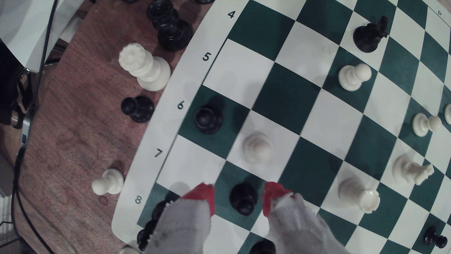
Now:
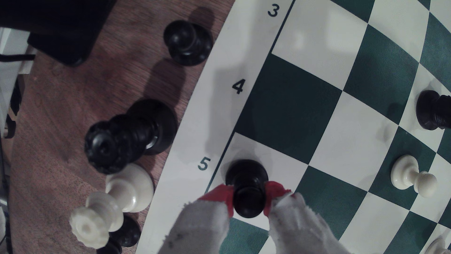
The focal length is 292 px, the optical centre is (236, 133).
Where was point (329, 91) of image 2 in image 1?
[287, 19]
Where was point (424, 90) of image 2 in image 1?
[359, 26]
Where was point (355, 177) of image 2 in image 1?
[310, 74]
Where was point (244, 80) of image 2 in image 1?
[235, 10]
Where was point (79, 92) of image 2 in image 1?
[130, 17]
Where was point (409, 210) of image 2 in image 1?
[363, 113]
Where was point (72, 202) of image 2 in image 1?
[104, 92]
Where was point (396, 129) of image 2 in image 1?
[338, 47]
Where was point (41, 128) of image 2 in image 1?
[93, 41]
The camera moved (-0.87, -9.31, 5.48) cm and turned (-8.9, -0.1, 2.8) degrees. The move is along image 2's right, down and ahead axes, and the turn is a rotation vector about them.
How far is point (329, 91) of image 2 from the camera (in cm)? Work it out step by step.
In image 1: (287, 19)
Lens distortion: too large to triangulate
Estimated depth: about 12.1 cm
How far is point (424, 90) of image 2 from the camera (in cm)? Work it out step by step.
In image 1: (359, 26)
Lens distortion: too large to triangulate
Estimated depth: about 12.1 cm
